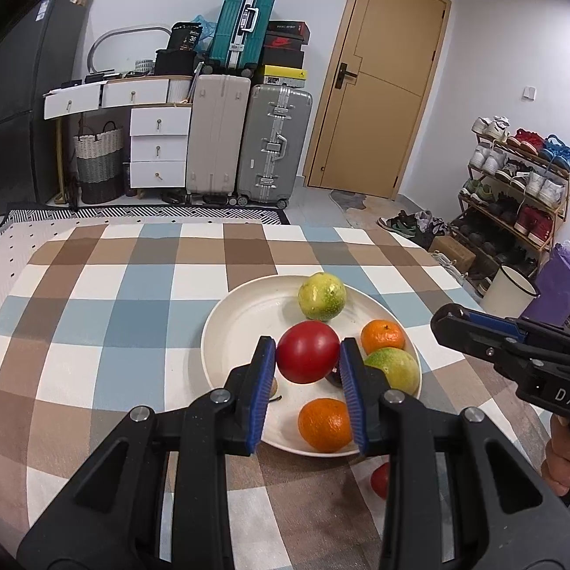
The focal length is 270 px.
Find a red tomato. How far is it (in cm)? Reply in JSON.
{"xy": [308, 349], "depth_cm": 12.0}
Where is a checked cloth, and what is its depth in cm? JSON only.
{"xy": [96, 331], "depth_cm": 22.4}
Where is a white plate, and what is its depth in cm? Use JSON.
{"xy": [264, 305], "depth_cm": 31.2}
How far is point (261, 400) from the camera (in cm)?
8.2
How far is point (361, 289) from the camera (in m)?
0.400
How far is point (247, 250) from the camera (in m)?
0.415
